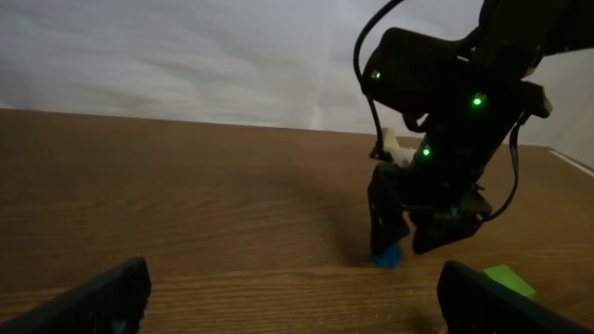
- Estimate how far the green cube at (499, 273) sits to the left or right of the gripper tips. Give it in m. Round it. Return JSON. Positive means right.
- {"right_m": 0.25}
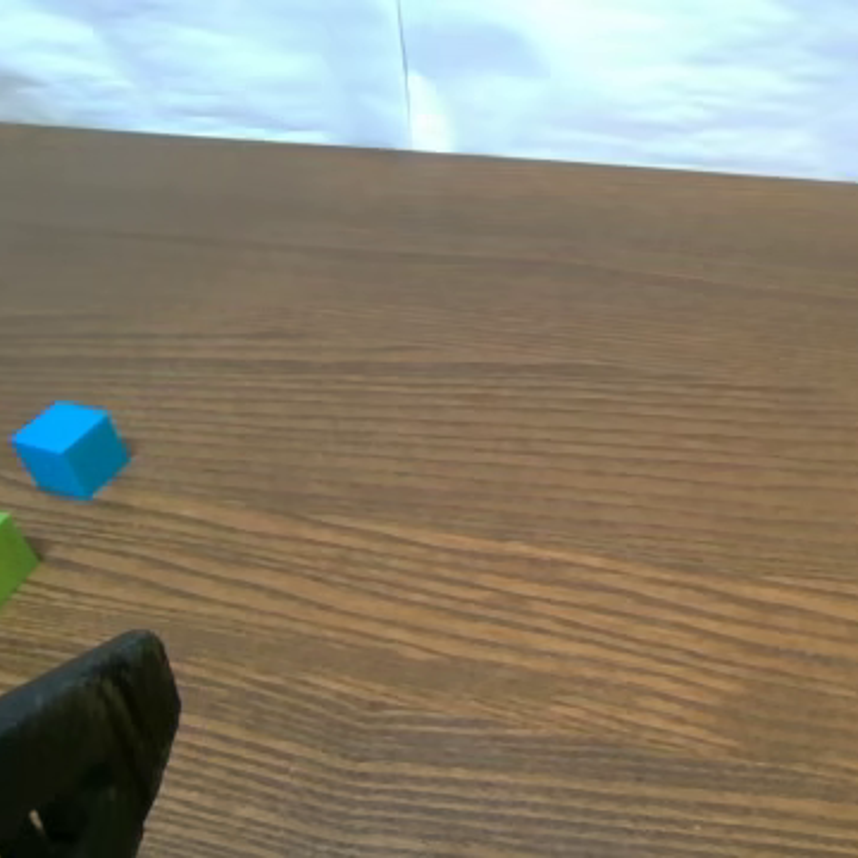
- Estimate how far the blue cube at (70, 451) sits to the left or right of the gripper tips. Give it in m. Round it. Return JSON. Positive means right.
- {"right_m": -0.19}
